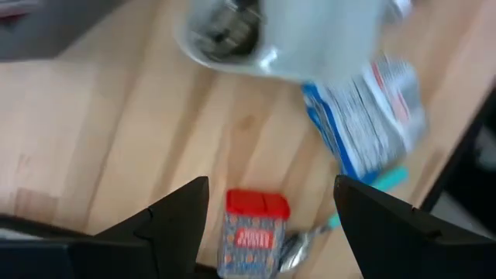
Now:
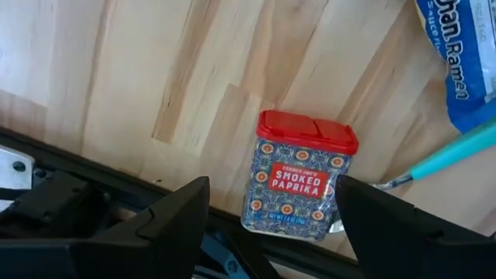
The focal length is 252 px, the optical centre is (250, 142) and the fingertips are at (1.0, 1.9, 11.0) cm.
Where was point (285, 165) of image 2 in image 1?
[245, 228]
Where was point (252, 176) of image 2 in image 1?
[224, 238]
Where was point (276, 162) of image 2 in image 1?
[239, 227]
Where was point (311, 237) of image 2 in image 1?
[267, 276]
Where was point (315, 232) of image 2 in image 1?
[270, 272]
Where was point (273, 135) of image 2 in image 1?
[236, 210]
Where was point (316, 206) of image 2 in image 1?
[268, 254]
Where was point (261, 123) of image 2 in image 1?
[228, 201]
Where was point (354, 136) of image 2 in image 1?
[287, 205]
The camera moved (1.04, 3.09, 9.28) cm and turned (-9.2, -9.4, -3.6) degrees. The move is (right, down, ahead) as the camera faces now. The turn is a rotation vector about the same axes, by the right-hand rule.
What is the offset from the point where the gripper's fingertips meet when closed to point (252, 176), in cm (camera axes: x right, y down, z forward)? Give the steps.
In image 1: (224, 238)
Lens distortion: small
Without the rotation = (224, 238) rotated by (9.2, 9.4, 3.6) degrees = (261, 193)
Shift in y = 193 - 176 = 17 px
Pixels from centre = 193 - 142 = 51 px
Depth = (focal length * move down - pixels from centre * move ahead) / shift = (252 * 3.09 - 51 * 9.28) / 17 = (778.68 - 473.28) / 17 = 305.4 / 17 = 18.0 cm
Right of the camera = (x - centre x) * depth / focal length = (252 - 250) * 18.0 / 252 = 0.1 cm
Down from the camera = (y - centre y) * depth / focal length = (176 - 142) * 18.0 / 252 = 2.4 cm
Offset = (right, down, depth) - fingertips = (0.1, 2.4, 18.0) - (1.0, 1.9, 11.0) = (-0.9, 0.5, 7.0) cm
If I closed now, would that point be between the fingertips? no
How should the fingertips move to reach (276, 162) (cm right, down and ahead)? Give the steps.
In image 1: (239, 227)
Lens distortion: small
Without the rotation = (239, 227) rotated by (9.2, 9.4, 3.6) degrees = (276, 185)
Shift in y = 185 - 162 = 23 px
Pixels from centre = 185 - 142 = 43 px
Depth = (focal length * move down - pixels from centre * move ahead) / shift = (252 * 3.09 - 43 * 9.28) / 23 = (778.68 - 399.04) / 23 = 379.64 / 23 = 16.5 cm
Right of the camera = (x - centre x) * depth / focal length = (276 - 250) * 16.5 / 252 = 1.7 cm
Down from the camera = (y - centre y) * depth / focal length = (162 - 142) * 16.5 / 252 = 1.3 cm
Offset = (right, down, depth) - fingertips = (1.7, 1.3, 16.5) - (1.0, 1.9, 11.0) = (0.7, -0.6, 5.5) cm
If I closed now, would that point be between the fingertips? no
